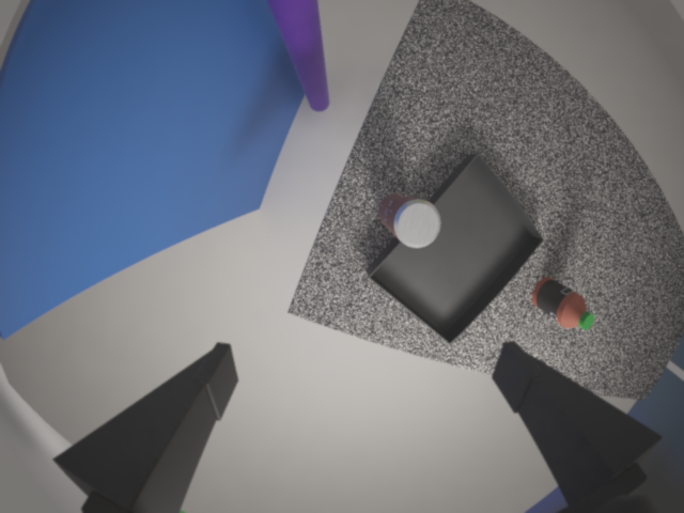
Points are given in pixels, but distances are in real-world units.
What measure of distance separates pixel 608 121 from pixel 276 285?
1385mm

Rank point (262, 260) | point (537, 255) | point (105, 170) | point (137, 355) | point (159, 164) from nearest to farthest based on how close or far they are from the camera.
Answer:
point (105, 170) < point (159, 164) < point (537, 255) < point (262, 260) < point (137, 355)

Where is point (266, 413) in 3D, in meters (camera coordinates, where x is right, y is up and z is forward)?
(-0.484, -1.005, 1.547)

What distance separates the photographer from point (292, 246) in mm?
1257

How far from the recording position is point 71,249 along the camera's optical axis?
0.226 meters

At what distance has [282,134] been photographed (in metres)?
1.038

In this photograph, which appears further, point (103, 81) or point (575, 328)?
point (575, 328)

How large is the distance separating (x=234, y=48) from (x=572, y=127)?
0.669m

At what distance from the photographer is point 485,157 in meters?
0.392

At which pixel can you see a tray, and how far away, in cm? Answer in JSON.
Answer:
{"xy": [460, 252], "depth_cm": 43.2}

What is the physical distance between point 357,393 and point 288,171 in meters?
1.270

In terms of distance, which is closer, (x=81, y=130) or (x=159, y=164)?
(x=81, y=130)

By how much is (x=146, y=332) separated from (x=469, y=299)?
1763 mm

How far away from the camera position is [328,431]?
1.595m

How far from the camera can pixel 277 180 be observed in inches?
46.24

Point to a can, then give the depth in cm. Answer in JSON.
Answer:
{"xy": [409, 219], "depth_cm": 28.5}

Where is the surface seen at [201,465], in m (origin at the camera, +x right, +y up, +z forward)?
(-1.268, -1.885, 1.783)

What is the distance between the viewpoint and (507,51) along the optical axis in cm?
33.7

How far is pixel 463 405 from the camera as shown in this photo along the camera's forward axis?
5.125ft

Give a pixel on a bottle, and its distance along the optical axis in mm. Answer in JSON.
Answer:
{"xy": [561, 304], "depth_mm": 373}
